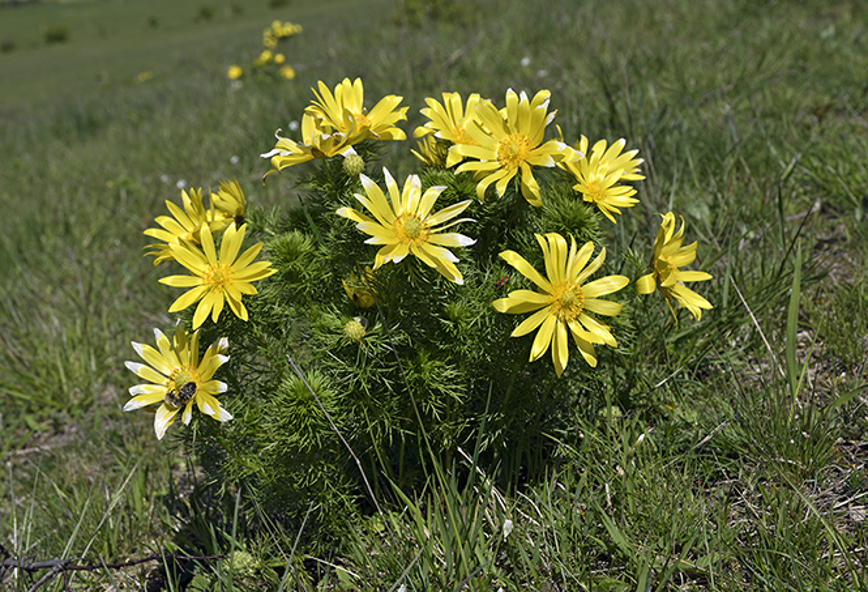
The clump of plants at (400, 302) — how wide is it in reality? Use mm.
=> 285 millimetres
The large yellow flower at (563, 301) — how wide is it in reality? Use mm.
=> 61 millimetres
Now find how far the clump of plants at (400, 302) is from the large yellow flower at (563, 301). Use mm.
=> 81 millimetres
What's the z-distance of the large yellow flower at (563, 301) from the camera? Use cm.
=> 28.8 centimetres
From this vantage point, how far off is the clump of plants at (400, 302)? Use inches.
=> 12.7 inches
